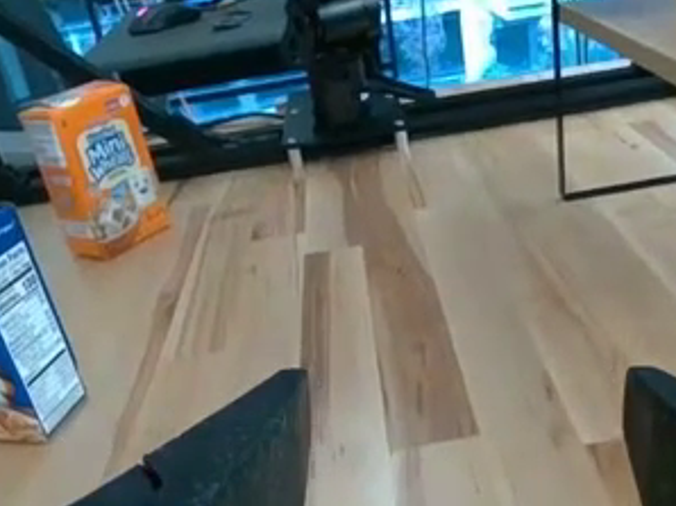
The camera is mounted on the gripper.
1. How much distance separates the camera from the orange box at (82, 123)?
554 mm
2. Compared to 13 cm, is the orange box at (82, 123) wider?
nope
